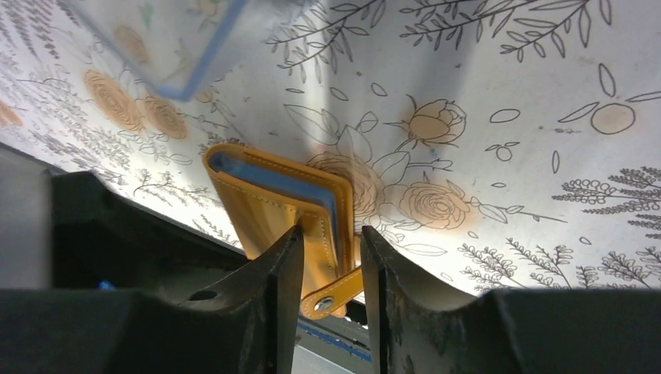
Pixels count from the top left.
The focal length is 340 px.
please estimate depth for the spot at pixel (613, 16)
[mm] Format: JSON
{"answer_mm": 74}
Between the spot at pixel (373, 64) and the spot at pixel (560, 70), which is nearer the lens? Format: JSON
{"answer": "spot at pixel (560, 70)"}
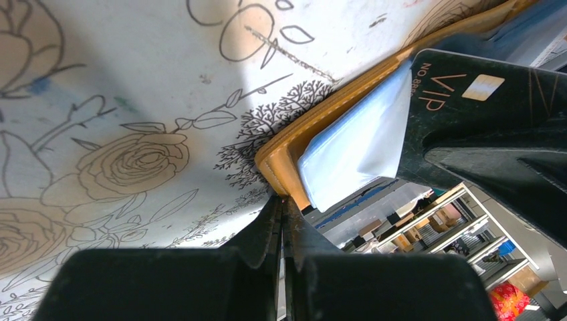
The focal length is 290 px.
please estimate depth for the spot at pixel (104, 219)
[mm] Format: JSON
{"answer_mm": 84}
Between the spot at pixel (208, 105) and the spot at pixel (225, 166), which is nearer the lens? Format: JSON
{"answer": "spot at pixel (208, 105)"}
